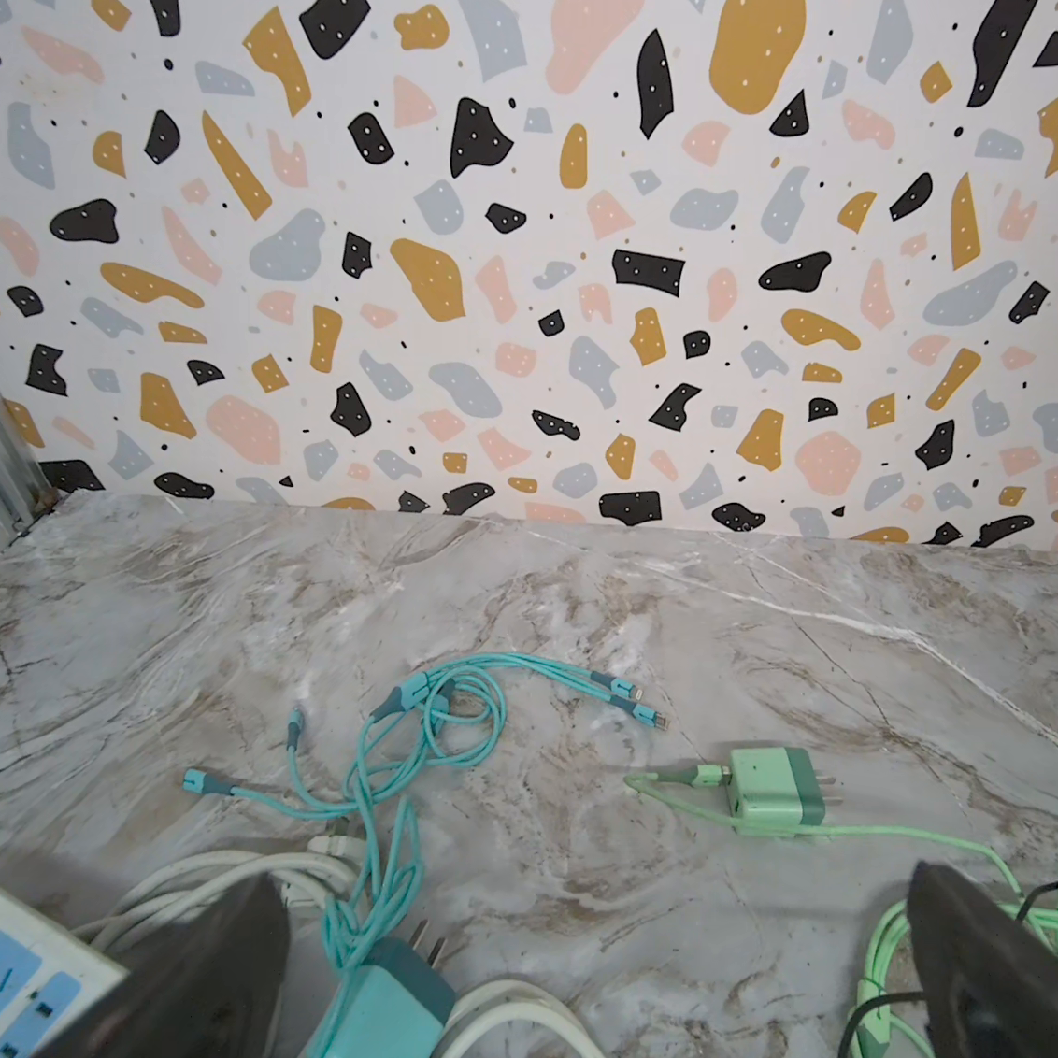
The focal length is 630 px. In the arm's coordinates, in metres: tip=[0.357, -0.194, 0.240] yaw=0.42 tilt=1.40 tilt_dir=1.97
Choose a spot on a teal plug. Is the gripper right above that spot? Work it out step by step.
Teal plug: pixel (383, 1018)
Going straight down, the gripper lands: below the image
Offset right in the image ≈ -0.067 m
Offset up in the image ≈ 0.047 m
Image right, in the arm's axes = (cos(yaw), sin(yaw)) = (cos(0.42), sin(0.42)) = (0.913, 0.408)
Image up, in the arm's axes = (-sin(yaw), cos(yaw)) = (-0.408, 0.913)
Move = offset right · image right + offset up · image up = -0.067 · (0.913, 0.408) + 0.047 · (-0.408, 0.913) = (-0.080, 0.016) m
New position = tip + move = (0.357, -0.194) + (-0.080, 0.016) = (0.277, -0.178) m
Distance to move = √((-0.080)² + 0.016²) = 0.082 m
Lined up (within 0.02 m)? 0.082 ≥ 0.02, so no
